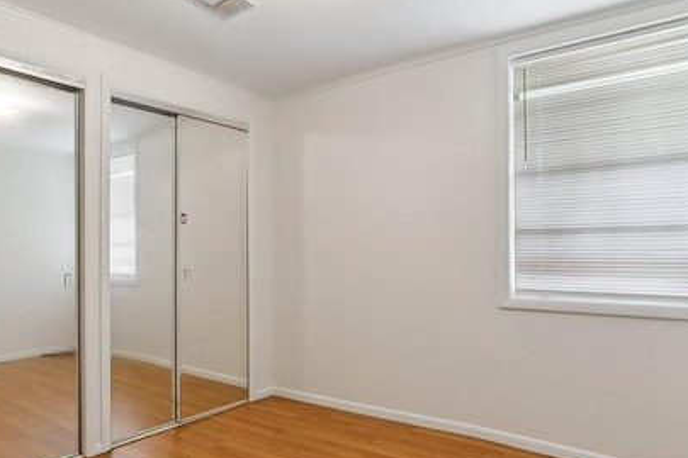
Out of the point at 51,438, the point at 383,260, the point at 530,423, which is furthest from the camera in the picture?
the point at 383,260

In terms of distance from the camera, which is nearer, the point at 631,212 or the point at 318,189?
the point at 631,212

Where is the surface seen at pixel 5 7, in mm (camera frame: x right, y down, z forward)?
(-1920, -1254, 2659)

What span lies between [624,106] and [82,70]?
334 centimetres

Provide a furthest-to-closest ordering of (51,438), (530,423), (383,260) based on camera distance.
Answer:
(383,260)
(530,423)
(51,438)

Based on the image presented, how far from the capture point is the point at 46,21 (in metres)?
2.85

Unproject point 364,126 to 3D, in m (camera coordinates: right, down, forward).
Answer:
(0.14, -0.83, 4.09)

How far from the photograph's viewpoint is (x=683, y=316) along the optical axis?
114 inches

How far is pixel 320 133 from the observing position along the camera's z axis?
434cm

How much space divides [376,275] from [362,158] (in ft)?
3.16

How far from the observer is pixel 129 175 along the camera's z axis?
3.42 metres

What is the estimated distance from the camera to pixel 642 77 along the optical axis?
10.3 feet

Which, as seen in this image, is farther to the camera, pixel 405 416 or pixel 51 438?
pixel 405 416

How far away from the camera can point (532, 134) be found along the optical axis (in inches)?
136

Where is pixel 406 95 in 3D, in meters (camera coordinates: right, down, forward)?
(0.46, -1.01, 3.88)

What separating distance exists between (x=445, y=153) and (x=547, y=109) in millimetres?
691

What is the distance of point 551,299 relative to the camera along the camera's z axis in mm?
3311

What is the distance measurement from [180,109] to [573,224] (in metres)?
2.87

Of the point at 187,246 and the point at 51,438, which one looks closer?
the point at 51,438

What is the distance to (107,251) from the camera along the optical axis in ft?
10.2

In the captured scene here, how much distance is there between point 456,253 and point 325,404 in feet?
5.67

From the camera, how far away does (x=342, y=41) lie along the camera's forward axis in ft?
11.3

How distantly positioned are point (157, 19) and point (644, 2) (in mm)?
2831
